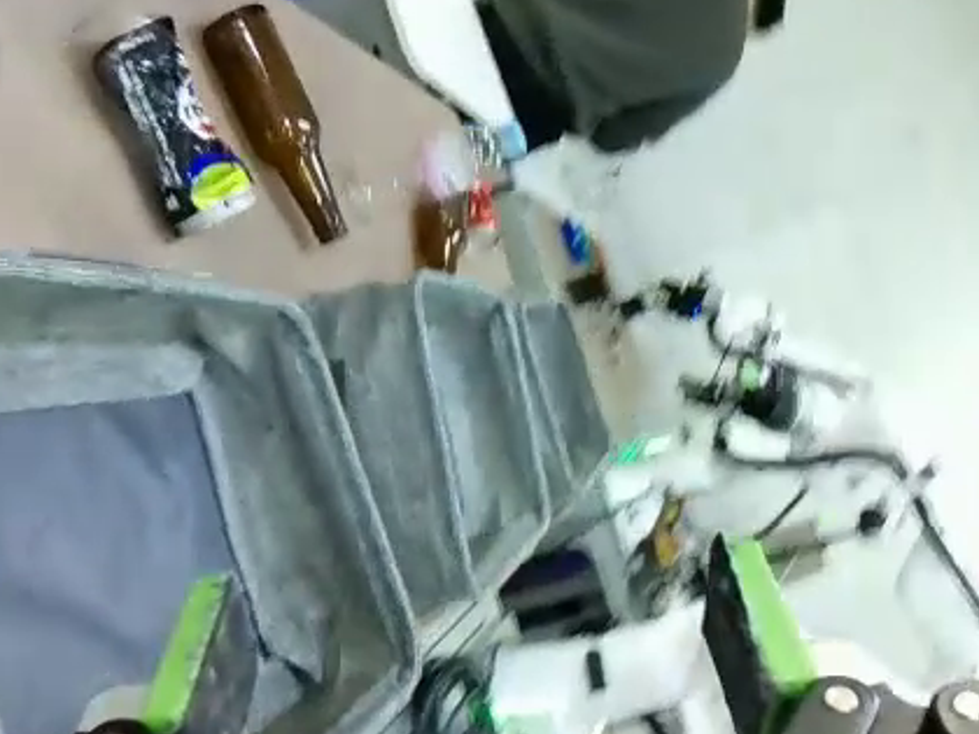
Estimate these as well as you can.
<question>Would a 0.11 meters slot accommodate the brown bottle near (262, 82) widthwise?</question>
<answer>yes</answer>
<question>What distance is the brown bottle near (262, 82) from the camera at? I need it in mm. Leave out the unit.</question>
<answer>599</answer>
